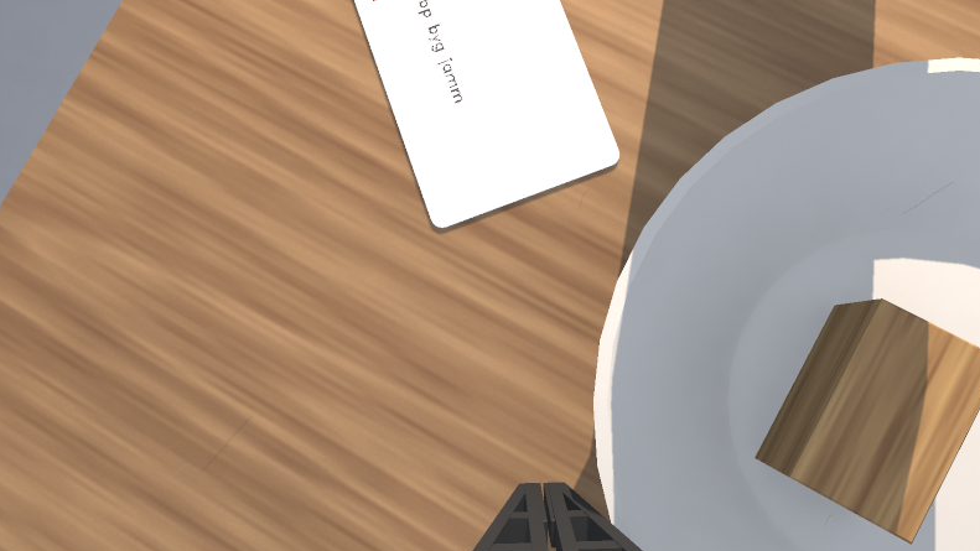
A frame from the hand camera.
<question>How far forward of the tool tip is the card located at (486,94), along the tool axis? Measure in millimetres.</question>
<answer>21 mm</answer>
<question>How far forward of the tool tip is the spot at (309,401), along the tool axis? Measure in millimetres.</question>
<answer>12 mm</answer>
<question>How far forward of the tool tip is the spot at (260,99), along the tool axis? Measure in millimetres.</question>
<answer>27 mm</answer>
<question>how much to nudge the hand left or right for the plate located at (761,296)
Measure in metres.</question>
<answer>right 0.055 m</answer>
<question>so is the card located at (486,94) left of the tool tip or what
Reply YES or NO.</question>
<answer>YES</answer>
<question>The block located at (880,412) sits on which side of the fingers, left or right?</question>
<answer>right</answer>
